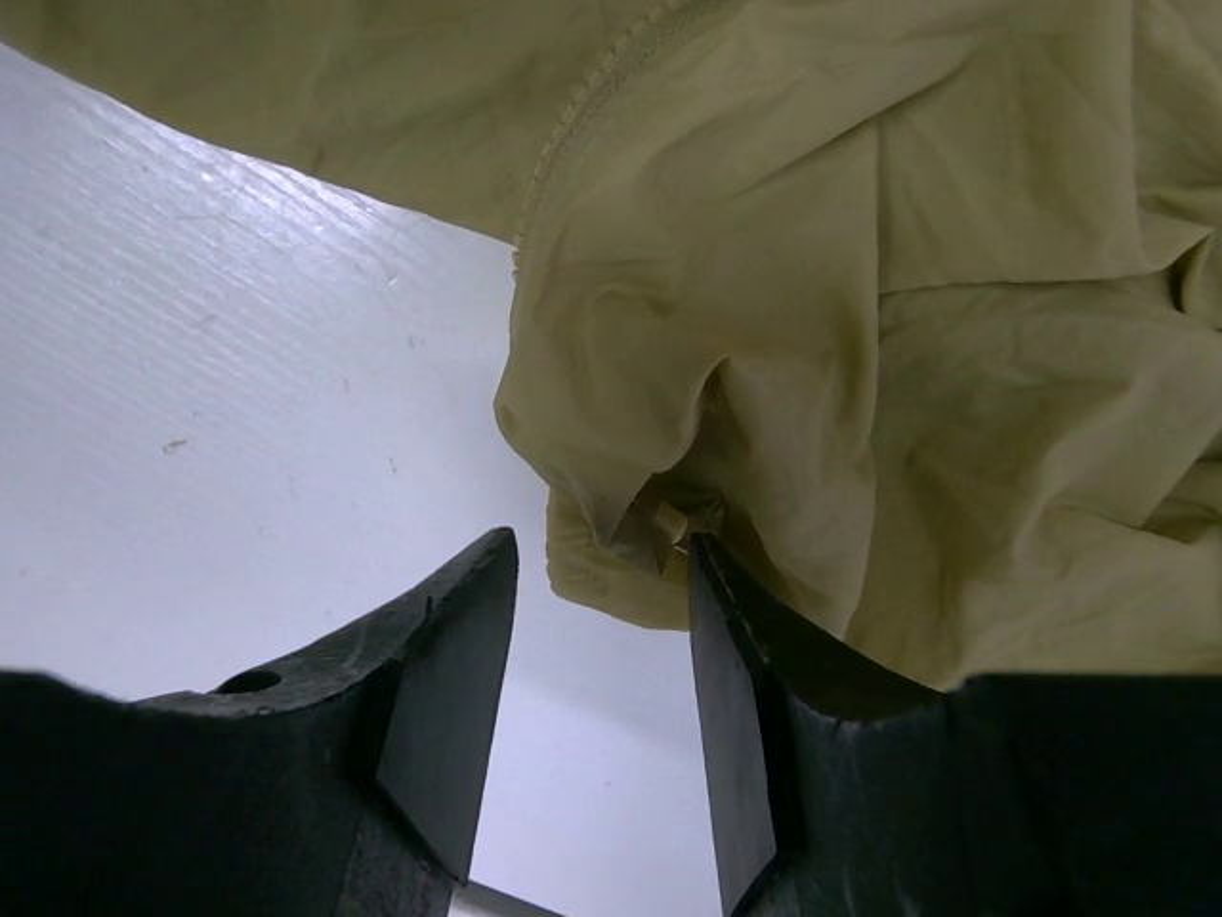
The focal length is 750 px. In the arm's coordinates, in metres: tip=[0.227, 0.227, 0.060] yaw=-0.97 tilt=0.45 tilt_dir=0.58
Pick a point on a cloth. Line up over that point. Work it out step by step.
Cloth: at (867, 300)
Going straight down, the gripper lands at: (599, 544)
Gap right in the image ≈ 0.050 m
Gap up in the image ≈ 0.047 m
Image right, in the arm's axes = (cos(yaw), sin(yaw)) = (cos(-0.97), sin(-0.97)) = (0.565, -0.825)
Image up, in the arm's axes = (-sin(yaw), cos(yaw)) = (0.825, 0.565)
Move = gap right × image right + gap up × image up = 0.050 × (0.565, -0.825) + 0.047 × (0.825, 0.565) = (0.067, -0.015) m
Target = tip + move = (0.227, 0.227) + (0.067, -0.015) = (0.294, 0.212) m
Length of the move = √(0.067² + (-0.015)²) = 0.069 m
Lined up before the move (within 0.02 m)? 0.069 ≥ 0.02, so no
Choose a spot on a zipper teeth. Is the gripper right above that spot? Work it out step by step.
Zipper teeth: at (596, 85)
Going straight down, the gripper lands at: (599, 544)
Gap right in the image ≈ 0.000 m
Gap up in the image ≈ 0.083 m
Image right, in the arm's axes = (cos(yaw), sin(yaw)) = (cos(-0.97), sin(-0.97)) = (0.565, -0.825)
Image up, in the arm's axes = (-sin(yaw), cos(yaw)) = (0.825, 0.565)
Move = gap right × image right + gap up × image up = 0.000 × (0.565, -0.825) + 0.083 × (0.825, 0.565) = (0.068, 0.047) m
Target = tip + move = (0.227, 0.227) + (0.068, 0.047) = (0.295, 0.274) m
Length of the move = √(0.068² + 0.047²) = 0.083 m
Lined up (within 0.02 m)? 0.083 ≥ 0.02, so no
